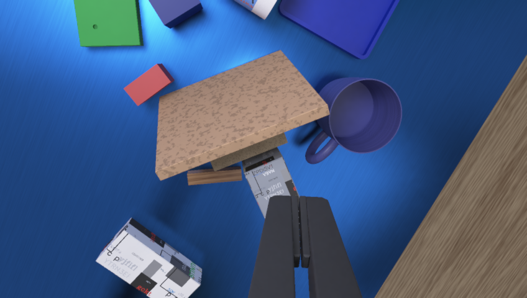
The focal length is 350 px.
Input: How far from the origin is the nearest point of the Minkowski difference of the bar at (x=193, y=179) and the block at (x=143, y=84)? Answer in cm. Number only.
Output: 8.9
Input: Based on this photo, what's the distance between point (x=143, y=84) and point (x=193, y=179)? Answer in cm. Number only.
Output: 11.5
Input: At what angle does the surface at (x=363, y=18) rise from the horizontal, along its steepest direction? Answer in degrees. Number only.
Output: 0
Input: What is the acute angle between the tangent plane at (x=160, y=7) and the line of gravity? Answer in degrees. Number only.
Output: 90
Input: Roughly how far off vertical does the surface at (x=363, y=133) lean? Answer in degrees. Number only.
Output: 5
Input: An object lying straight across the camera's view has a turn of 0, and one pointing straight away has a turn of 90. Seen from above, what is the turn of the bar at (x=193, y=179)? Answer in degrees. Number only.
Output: 3
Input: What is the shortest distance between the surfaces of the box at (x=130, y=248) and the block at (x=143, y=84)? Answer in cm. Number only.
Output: 13.5
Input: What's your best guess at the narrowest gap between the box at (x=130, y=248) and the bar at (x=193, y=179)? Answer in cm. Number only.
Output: 7.6
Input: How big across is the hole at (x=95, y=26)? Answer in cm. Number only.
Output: 0.5
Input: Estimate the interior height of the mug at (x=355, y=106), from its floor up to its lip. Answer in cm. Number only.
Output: 6.1
